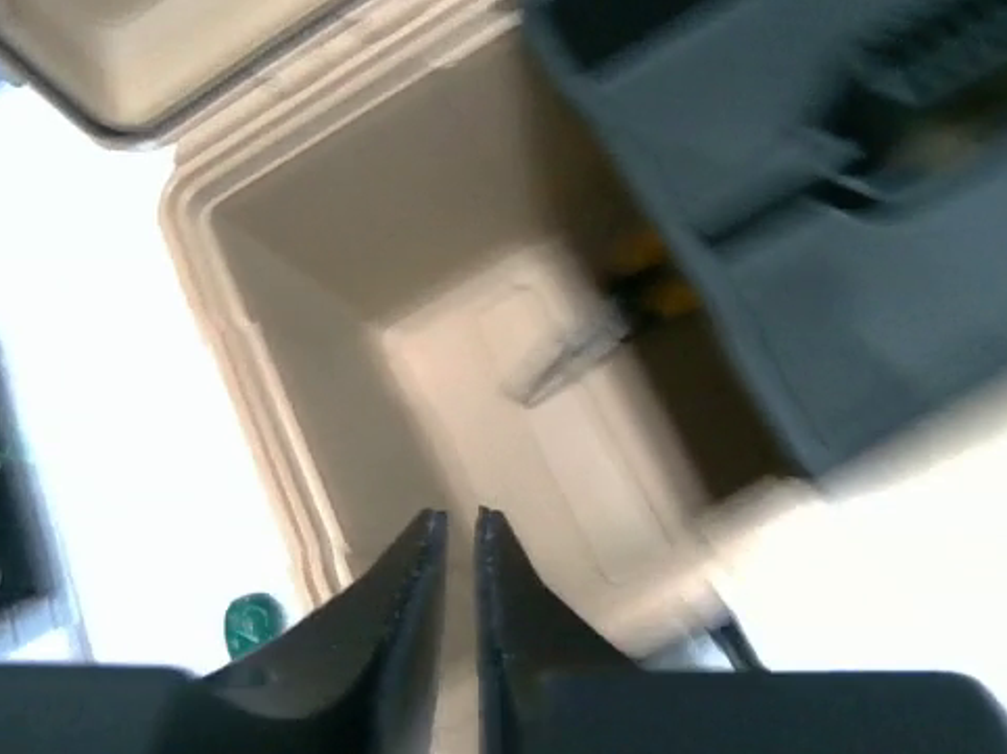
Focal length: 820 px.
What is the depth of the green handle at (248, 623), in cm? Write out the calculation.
Real span ≈ 3.3 cm
Edge pixels: (225, 635), (281, 607)
Span in pixels = sqrt((281 - 225)^2 + (635 - 607)^2) = 63 px
Distance from the camera = focal length * real span / span in pixels = 820 * 3.3 / 63 = 43.0 cm
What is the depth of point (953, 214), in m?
0.28
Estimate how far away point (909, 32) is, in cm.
29.4
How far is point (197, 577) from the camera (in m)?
0.47
